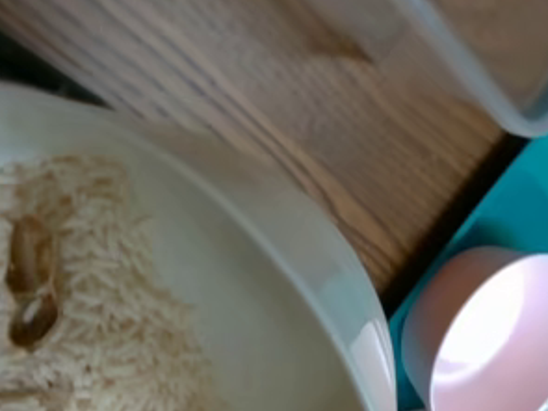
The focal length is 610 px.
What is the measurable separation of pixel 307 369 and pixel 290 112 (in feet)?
0.547

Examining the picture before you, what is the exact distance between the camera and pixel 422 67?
295 mm

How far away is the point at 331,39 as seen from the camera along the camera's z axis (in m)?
0.271

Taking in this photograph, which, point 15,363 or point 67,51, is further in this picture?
point 67,51

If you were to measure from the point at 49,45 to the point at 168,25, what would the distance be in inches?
1.63

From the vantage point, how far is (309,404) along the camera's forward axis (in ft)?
0.409

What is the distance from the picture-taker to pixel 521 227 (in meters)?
0.354

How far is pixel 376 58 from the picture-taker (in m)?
0.282

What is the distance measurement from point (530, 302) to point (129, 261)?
11.51 inches

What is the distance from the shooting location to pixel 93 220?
13.6 centimetres

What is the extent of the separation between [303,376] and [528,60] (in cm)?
16.4

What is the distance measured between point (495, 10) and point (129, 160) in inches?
9.45

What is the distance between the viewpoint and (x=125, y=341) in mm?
139

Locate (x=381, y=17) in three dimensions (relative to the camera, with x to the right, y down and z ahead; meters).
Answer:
(0.050, -0.085, 0.278)

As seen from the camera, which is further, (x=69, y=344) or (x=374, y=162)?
(x=374, y=162)

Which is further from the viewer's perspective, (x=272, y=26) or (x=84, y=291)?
(x=272, y=26)

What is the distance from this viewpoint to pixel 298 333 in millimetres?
124

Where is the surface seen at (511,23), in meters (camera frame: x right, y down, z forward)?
(0.125, -0.097, 0.309)

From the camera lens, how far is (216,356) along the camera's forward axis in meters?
0.135

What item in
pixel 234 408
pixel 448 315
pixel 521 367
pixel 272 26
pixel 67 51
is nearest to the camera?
pixel 234 408

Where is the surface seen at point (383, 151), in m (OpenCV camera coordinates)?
(0.055, -0.027, 0.300)

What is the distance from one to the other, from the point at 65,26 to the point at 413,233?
0.622 feet

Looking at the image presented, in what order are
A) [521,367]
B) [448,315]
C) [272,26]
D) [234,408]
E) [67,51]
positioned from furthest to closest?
1. [521,367]
2. [448,315]
3. [272,26]
4. [67,51]
5. [234,408]
